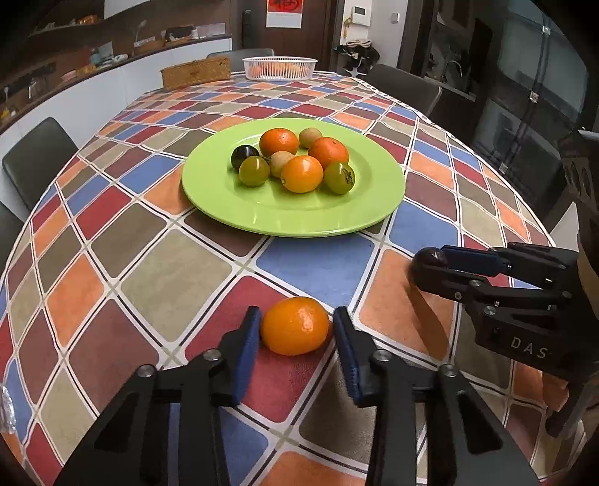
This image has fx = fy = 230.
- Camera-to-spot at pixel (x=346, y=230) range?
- roughly 15 cm
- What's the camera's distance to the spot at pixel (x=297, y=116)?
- roughly 34 cm
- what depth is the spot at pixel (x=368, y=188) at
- roughly 20 cm
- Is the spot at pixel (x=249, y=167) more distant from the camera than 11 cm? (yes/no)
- yes
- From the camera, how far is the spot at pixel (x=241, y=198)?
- roughly 18 cm
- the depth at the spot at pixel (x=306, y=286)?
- roughly 14 cm
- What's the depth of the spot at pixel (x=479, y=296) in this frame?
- roughly 9 cm
